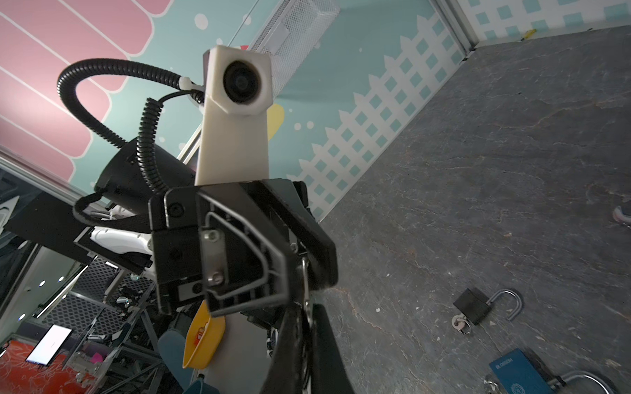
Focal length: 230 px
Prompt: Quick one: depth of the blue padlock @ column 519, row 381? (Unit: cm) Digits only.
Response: 24.3

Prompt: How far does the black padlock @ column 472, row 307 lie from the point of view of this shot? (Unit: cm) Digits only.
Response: 30.8

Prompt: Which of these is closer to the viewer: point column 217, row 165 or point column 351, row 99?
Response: point column 217, row 165

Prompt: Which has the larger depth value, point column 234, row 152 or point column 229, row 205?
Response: point column 234, row 152

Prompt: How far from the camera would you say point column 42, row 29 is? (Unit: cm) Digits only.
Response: 48.9

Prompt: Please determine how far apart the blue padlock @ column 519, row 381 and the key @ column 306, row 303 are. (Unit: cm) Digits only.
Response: 28.5

